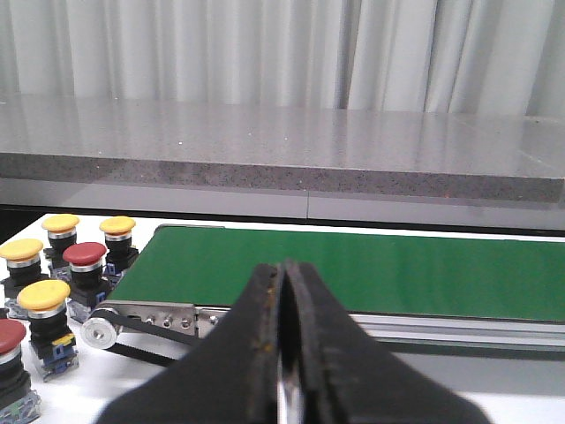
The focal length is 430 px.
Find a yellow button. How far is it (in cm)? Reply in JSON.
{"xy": [44, 295], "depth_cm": 35.4}
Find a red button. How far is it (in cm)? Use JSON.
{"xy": [81, 253], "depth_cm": 41.7}
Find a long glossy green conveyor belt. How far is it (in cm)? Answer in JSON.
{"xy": [199, 265], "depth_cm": 41.6}
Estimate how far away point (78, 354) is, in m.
0.40
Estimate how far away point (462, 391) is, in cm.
36.4
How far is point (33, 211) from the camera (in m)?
0.70
